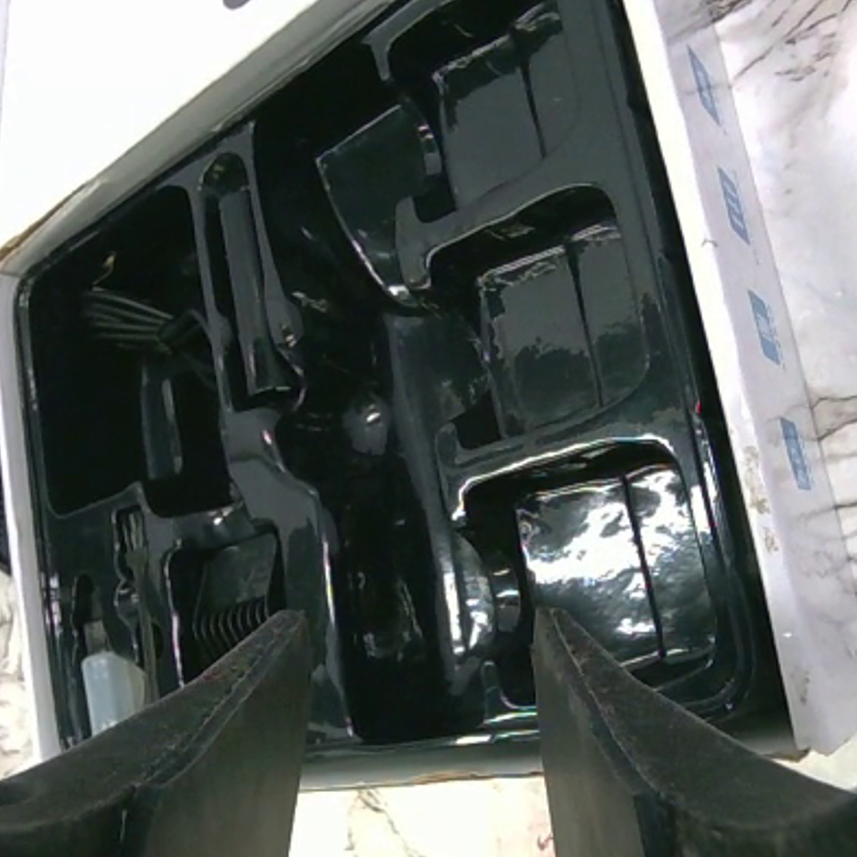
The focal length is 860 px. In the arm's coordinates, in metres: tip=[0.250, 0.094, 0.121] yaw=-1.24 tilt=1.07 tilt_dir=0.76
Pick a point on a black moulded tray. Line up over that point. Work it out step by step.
Black moulded tray: at (711, 488)
Where the gripper would land: (666, 601)
Error right in the picture ≈ 0.032 m
Error up in the picture ≈ 0.026 m
Picture right, in the arm's axes = (cos(yaw), sin(yaw)) = (cos(-1.24), sin(-1.24)) = (0.325, -0.946)
Picture up, in the arm's axes = (-sin(yaw), cos(yaw)) = (0.946, 0.325)
Move = error right · picture right + error up · picture up = 0.032 · (0.325, -0.946) + 0.026 · (0.946, 0.325) = (0.035, -0.022) m
New position = tip + move = (0.250, 0.094) + (0.035, -0.022) = (0.285, 0.072) m
Distance to move = √(0.035² + (-0.022)²) = 0.041 m
Lined up already (within 0.02 m)? 0.041 ≥ 0.02, so no
